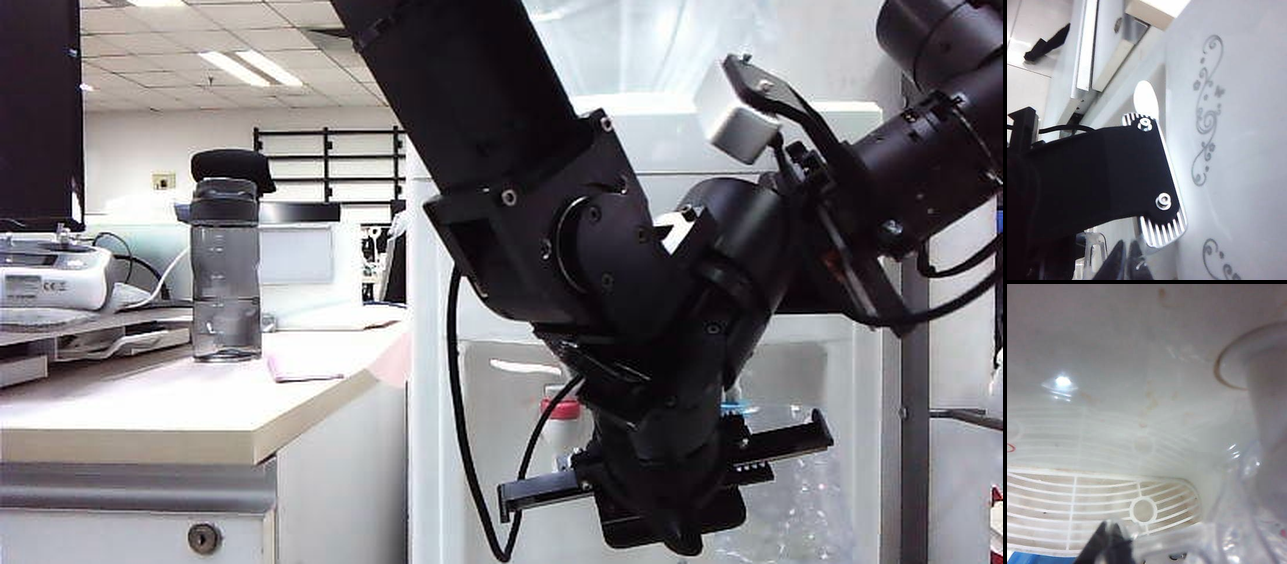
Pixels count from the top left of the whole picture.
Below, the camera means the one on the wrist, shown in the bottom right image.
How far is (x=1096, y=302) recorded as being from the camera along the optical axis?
67 mm

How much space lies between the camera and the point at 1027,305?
0.068 meters

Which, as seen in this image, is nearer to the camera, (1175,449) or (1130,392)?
(1130,392)

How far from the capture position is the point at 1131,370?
3.65 inches

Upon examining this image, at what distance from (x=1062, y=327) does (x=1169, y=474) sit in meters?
0.177

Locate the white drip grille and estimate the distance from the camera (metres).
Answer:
(1058,500), 0.216 metres

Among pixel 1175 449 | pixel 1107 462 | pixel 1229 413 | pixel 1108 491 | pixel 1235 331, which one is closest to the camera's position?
pixel 1235 331

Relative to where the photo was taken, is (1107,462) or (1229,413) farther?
(1107,462)

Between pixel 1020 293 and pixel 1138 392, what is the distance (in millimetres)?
54

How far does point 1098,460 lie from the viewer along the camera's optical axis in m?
0.196

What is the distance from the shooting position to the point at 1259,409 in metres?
0.082

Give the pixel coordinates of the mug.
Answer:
[1257, 517]

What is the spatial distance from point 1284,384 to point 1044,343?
0.236 feet

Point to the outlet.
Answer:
[1286,429]

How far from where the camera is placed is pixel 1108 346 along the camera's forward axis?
0.082 metres

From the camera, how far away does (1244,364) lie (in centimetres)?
8.9

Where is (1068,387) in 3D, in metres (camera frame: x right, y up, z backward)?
(-0.031, 0.015, -0.103)

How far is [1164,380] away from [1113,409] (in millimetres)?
32

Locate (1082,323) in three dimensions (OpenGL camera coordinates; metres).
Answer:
(-0.018, 0.028, -0.073)

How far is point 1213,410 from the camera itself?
12.0 centimetres
